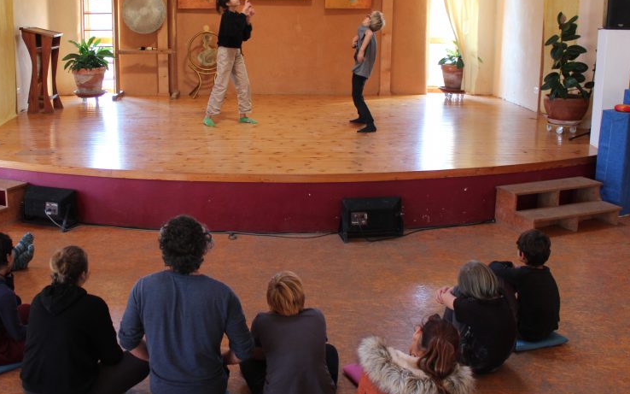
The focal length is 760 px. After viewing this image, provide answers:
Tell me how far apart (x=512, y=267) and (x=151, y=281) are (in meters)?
2.08

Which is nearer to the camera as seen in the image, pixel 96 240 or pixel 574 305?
pixel 574 305

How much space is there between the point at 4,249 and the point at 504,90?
8740mm

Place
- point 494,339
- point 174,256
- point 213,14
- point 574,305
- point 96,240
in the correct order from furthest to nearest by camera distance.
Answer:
point 213,14 > point 96,240 > point 574,305 > point 494,339 > point 174,256

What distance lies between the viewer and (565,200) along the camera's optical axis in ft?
23.4

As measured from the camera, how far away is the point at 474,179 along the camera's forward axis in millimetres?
6668

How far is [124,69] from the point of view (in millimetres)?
11048

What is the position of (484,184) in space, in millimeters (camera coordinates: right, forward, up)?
(1455, 6716, 114)

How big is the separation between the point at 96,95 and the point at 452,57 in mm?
4991

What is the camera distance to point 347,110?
9.83 metres

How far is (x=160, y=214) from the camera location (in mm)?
6307

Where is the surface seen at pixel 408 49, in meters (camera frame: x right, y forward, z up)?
(1.38, 11.34, 2.18)

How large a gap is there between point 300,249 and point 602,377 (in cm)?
251

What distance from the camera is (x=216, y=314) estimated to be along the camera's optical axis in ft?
10.7

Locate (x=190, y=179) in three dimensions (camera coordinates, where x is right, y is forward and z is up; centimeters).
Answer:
(-102, 623, 14)

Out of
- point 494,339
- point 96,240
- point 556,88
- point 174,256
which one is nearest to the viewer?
point 174,256

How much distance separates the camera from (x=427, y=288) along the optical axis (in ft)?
17.2

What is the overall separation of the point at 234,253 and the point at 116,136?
8.84ft

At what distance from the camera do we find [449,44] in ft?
39.4

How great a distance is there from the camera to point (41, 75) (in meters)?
9.38

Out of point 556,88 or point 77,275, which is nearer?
point 77,275

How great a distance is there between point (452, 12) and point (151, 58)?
4427mm

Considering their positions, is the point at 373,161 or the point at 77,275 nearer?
the point at 77,275
